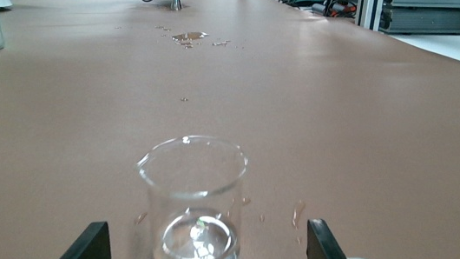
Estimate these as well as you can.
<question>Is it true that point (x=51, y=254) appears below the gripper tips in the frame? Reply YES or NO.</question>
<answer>YES.</answer>
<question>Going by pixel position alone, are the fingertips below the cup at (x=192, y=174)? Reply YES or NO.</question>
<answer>YES.</answer>
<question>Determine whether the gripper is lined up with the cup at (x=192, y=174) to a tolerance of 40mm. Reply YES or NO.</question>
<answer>YES.</answer>
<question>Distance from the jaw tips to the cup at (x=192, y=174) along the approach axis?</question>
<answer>85mm.</answer>
